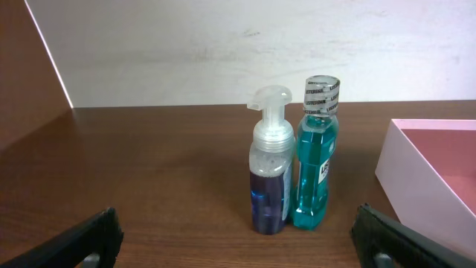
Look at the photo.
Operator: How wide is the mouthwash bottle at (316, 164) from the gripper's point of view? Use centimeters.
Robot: 3.5 centimeters
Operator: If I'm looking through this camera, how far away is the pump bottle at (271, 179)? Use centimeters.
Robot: That's 24.2 centimeters.
